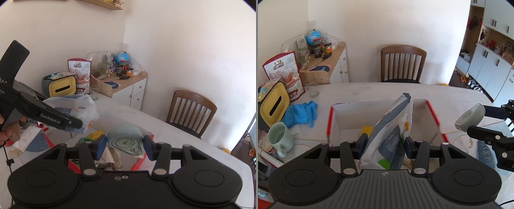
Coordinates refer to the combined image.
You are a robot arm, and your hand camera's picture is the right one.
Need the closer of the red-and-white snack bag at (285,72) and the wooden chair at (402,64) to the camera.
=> The red-and-white snack bag
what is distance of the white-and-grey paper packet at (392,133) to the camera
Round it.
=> 0.11 meters
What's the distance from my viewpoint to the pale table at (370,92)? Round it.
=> 0.53 meters
